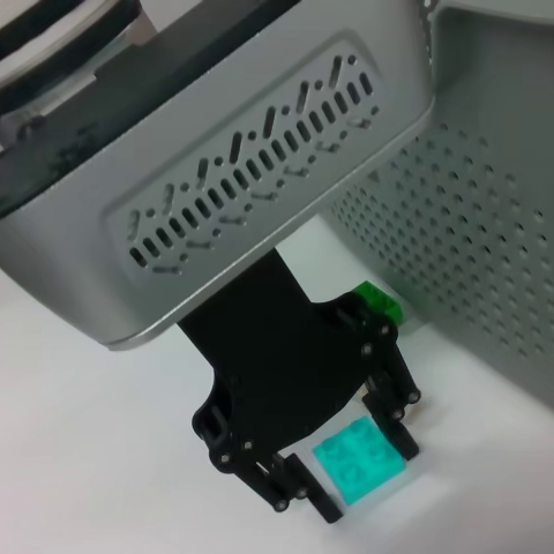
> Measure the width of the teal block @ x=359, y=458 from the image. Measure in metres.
Roughly 0.030 metres.
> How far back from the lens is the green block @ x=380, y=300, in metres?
0.382 metres from the camera.
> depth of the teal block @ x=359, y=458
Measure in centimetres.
I'd say 31.0 centimetres.
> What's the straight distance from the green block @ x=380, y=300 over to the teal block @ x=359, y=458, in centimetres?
Looks like 10.1 centimetres.
